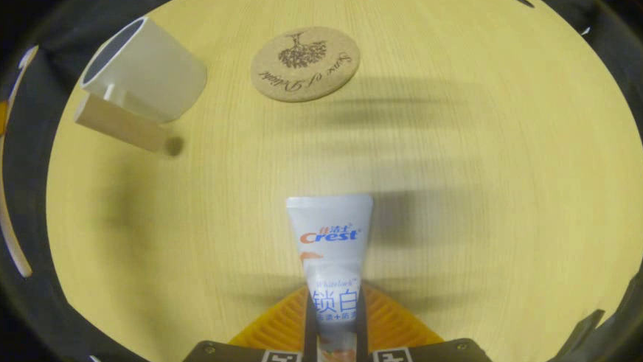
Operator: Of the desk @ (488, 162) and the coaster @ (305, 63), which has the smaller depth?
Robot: The desk.
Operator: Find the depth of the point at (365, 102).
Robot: 15.4 cm.
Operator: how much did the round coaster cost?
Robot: can't tell from the photo
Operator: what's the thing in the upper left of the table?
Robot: it's a white mug.
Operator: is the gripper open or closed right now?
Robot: closed around a tube
